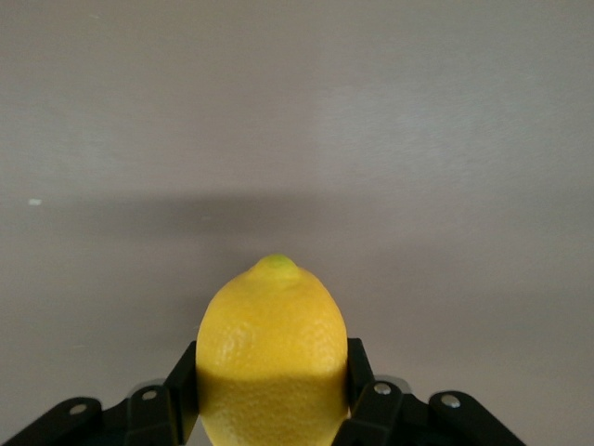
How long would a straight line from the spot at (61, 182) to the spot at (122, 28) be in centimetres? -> 11.5 centimeters
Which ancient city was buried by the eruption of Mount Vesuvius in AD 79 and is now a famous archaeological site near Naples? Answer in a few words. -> Pompeii
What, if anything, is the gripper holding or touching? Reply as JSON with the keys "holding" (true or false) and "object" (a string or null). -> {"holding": true, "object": "yellow lemon"}
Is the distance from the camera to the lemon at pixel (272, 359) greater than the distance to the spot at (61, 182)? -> nope
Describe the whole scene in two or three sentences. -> A yellow lemon is held upright between two black gripper fingers at the bottom of the view. Behind it is a plain, slightly shiny greyish-beige surface with soft shadows and a small white speck on the left.
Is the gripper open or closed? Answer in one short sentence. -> The gripper is partly open, with its fingers closed around an object.
